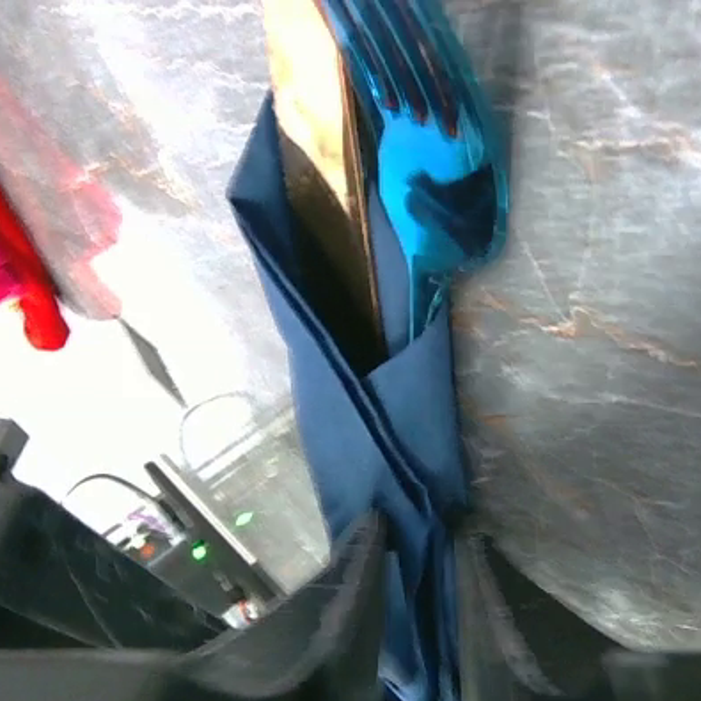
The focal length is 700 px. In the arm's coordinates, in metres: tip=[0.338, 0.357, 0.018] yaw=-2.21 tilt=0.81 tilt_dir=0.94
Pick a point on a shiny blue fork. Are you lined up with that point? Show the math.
Shiny blue fork: pixel (441, 149)
Where the gripper would land if lowered vertically: (448, 503)
Gap right in the image ≈ 0.004 m
Gap up in the image ≈ 0.085 m
Image right, in the arm's axes = (cos(yaw), sin(yaw)) = (cos(-2.21), sin(-2.21)) = (-0.597, -0.803)
Image up, in the arm's axes = (-sin(yaw), cos(yaw)) = (0.803, -0.597)
Move = gap right * image right + gap up * image up = 0.004 * (-0.597, -0.803) + 0.085 * (0.803, -0.597) = (0.066, -0.054) m
Target = tip + move = (0.338, 0.357) + (0.066, -0.054) = (0.404, 0.303) m
Distance to move = sqrt(0.066^2 + (-0.054)^2) = 0.085 m
Lined up (within 0.02 m)? 0.085 >= 0.02, so no
